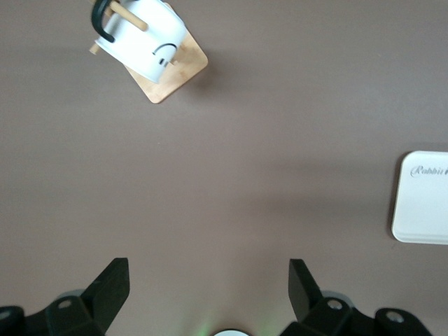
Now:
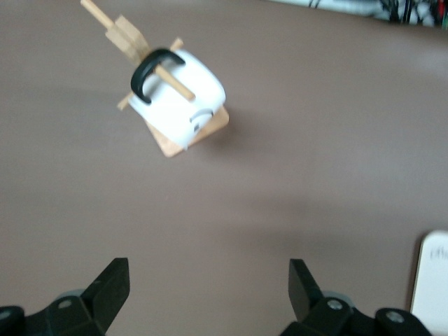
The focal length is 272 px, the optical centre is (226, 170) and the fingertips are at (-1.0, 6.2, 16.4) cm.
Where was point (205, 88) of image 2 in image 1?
[162, 21]
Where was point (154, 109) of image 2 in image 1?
[120, 47]
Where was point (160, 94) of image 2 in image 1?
[122, 31]
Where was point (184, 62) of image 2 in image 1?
out of view
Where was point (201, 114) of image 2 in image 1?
[162, 46]
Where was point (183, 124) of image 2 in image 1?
[148, 58]
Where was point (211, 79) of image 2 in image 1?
[167, 11]
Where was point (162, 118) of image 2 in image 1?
[129, 55]
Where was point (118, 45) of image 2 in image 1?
out of view
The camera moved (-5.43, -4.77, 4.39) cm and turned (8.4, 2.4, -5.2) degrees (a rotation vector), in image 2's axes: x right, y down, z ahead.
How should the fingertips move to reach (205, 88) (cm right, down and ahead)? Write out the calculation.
In image 1: (162, 21)
Lens distortion: small
Corrected for the turn = (162, 21) rotated by (-8.4, -2.4, 5.2) degrees = (166, 63)
Parallax in x = 166 - 205 = -39 px
Pixels from centre = 166 - 226 = -60 px
Depth = (focal length · move right - pixels from centre · move ahead) / parallax = (272 · (-5.43) - (-60) · 4.39) / (-39) = (-1476.96 - (-263.4)) / (-39) = -1213.56 / (-39) = 31.1 cm
Right of the camera = (x - centre x) · depth / focal length = (205 - 226) · 31.1 / 272 = -2.4 cm
Down from the camera = (y - centre y) · depth / focal length = (88 - 170) · 31.1 / 272 = -9.4 cm
From the fingertips = (right, down, depth) - fingertips = (-2.4, -9.4, 31.1) - (-1.0, 6.2, 16.4) = (-1.4, -15.6, 14.7) cm
Between the fingers? no
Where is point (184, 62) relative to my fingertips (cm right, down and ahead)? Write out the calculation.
In image 1: out of view, so can't triangulate
Depth ≈ 29.9 cm
Right of the camera = (x - centre x) · depth / focal length = (184 - 226) · 29.9 / 272 = -4.6 cm
Down from the camera = (y - centre y) · depth / focal length = (62 - 170) · 29.9 / 272 = -11.9 cm
From the fingertips = (right, down, depth) - fingertips = (-4.6, -11.9, 29.9) - (-1.0, 6.2, 16.4) = (-3.6, -18.1, 13.5) cm
Between the fingers? no
